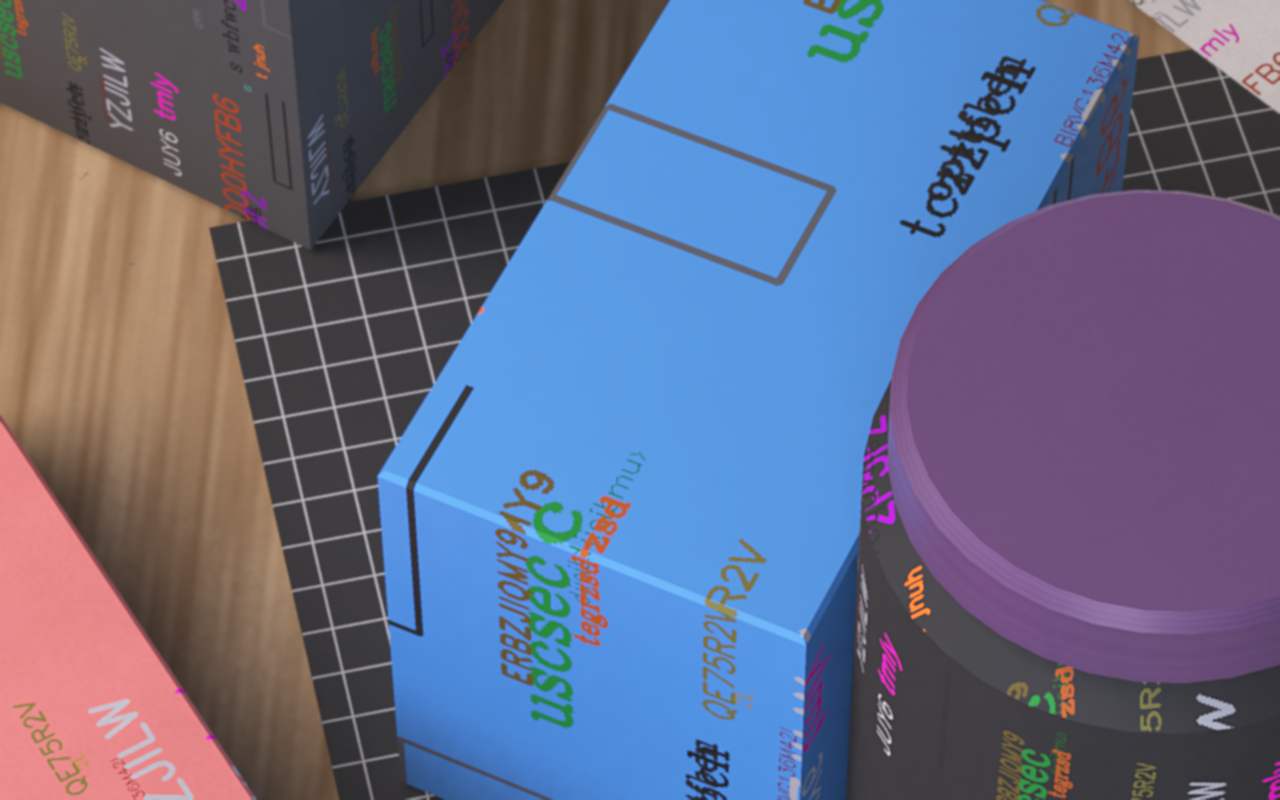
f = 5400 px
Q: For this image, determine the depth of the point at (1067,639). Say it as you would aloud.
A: Sixty-seven centimetres.
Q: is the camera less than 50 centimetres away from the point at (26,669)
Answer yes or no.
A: No.
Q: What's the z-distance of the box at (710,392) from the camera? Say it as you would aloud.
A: Seventy-four centimetres.
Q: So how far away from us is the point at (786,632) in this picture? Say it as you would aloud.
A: Seventy-two centimetres.
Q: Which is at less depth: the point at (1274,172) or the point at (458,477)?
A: The point at (458,477).
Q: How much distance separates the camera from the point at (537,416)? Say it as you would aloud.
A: Seventy-four centimetres.
